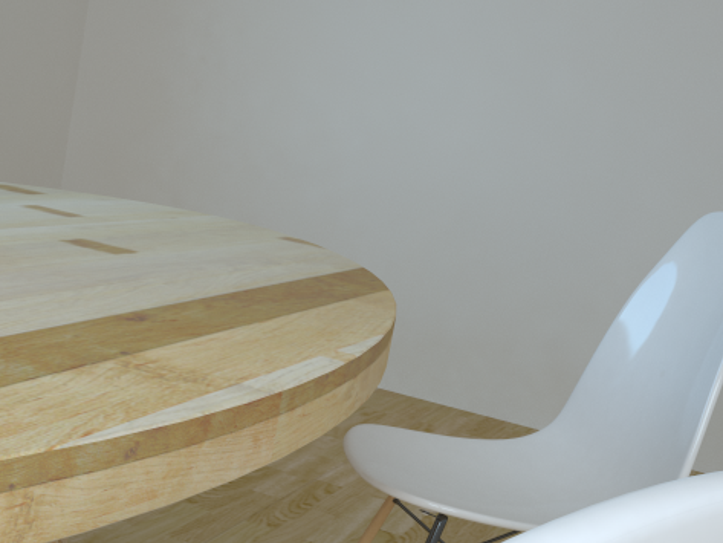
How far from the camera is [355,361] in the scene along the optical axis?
135cm

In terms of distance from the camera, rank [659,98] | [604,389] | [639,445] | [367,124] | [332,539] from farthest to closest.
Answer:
[367,124]
[659,98]
[332,539]
[604,389]
[639,445]

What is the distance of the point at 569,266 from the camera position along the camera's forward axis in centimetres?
446

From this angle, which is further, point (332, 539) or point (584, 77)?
point (584, 77)

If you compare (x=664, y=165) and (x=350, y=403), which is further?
(x=664, y=165)

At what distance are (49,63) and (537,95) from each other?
173cm

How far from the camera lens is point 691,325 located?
6.62 feet

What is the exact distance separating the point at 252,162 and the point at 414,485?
3.00 meters

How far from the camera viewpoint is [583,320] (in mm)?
4462

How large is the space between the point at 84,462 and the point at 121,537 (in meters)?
1.96

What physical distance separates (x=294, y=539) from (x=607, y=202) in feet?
6.18

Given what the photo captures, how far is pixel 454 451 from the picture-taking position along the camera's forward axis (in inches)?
83.8

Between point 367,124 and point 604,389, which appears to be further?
point 367,124

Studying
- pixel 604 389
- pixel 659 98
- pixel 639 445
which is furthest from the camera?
pixel 659 98

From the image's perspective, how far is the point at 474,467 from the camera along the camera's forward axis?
82.4 inches

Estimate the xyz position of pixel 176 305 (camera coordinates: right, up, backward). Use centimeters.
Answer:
(-20, -4, -144)

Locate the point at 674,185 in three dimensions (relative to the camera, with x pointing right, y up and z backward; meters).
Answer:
(0.96, 0.27, -4.34)

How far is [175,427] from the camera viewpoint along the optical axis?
38.3 inches

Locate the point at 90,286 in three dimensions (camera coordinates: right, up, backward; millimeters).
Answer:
(-293, -17, -1448)

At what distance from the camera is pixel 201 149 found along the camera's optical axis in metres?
4.86

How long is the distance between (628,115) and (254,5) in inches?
52.8

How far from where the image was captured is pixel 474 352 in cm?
458

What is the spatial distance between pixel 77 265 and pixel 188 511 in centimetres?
154
